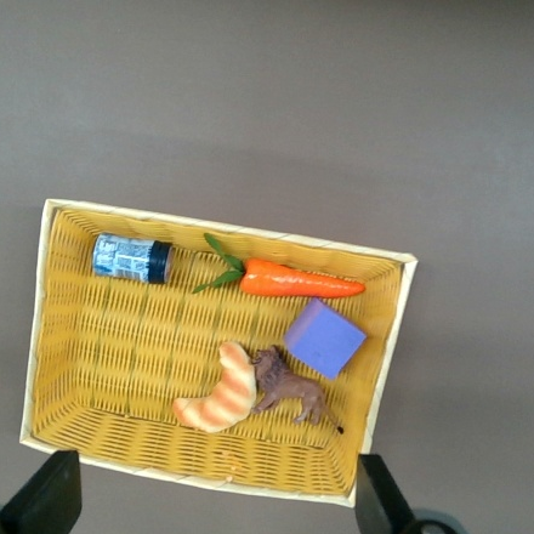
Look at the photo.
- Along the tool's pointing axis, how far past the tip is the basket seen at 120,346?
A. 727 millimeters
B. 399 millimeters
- B. 399 millimeters
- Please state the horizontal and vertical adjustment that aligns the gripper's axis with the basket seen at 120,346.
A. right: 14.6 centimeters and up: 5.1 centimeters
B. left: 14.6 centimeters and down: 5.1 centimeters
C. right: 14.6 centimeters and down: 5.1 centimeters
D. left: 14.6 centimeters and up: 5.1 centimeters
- B. left: 14.6 centimeters and down: 5.1 centimeters
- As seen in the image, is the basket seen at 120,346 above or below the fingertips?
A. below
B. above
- B. above
